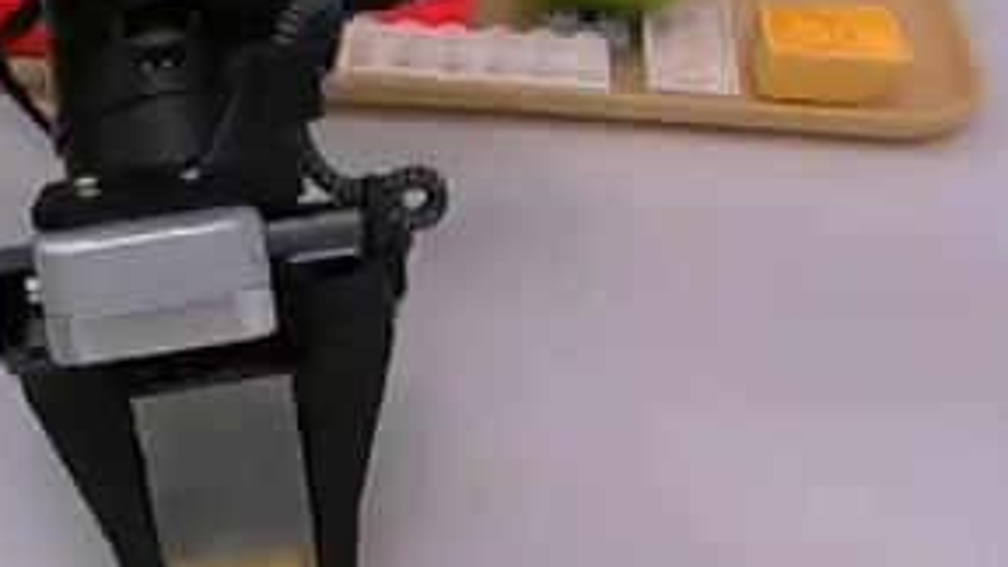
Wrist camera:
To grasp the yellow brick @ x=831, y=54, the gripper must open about 53 mm.
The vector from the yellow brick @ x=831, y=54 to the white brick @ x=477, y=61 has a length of 122 mm.
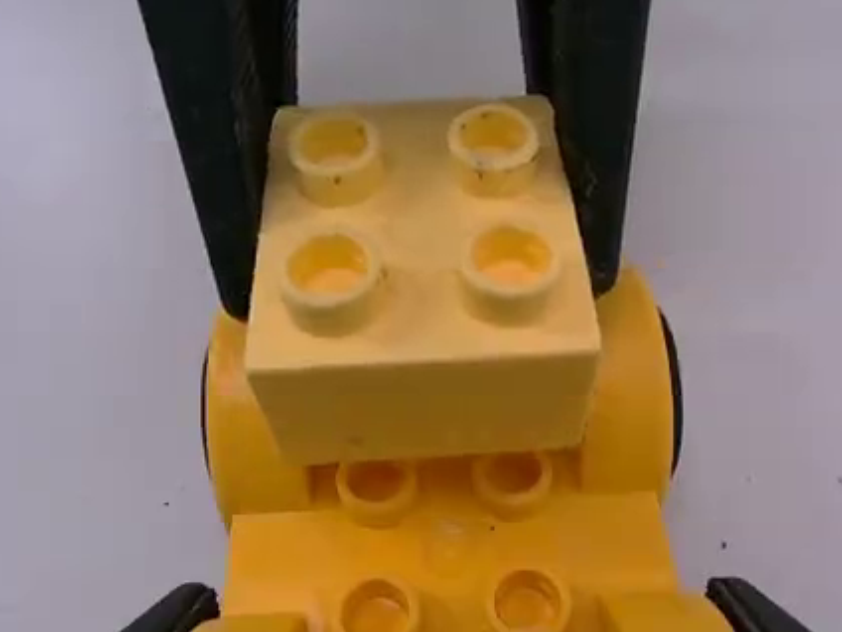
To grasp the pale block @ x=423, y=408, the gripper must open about 32 mm.
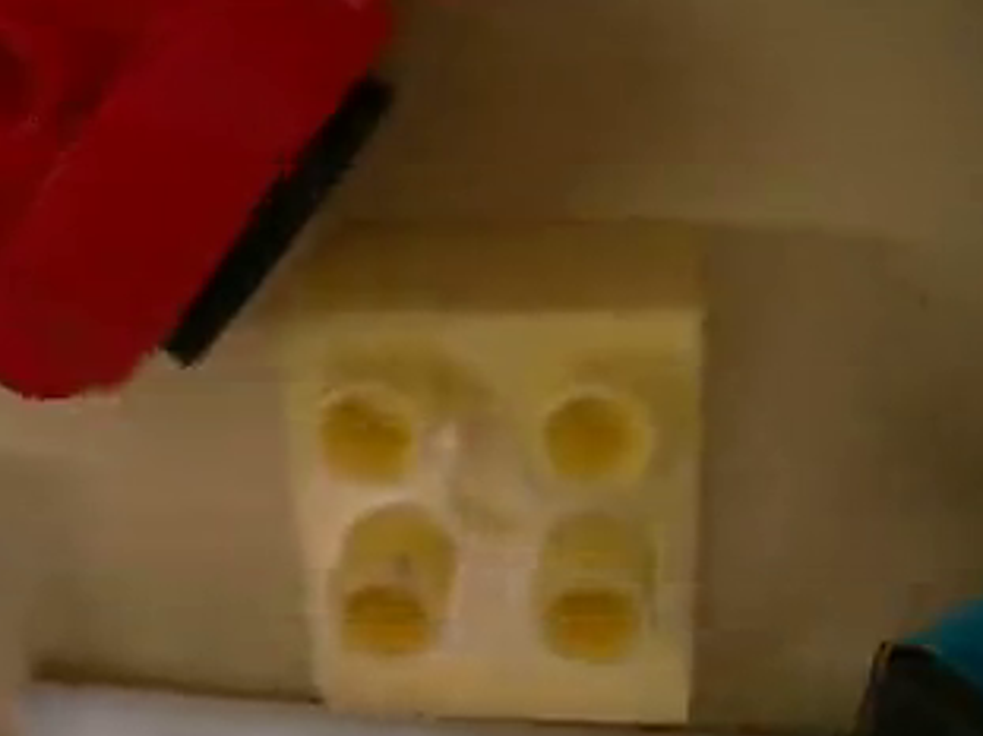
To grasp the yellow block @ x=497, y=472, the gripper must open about 31 mm.
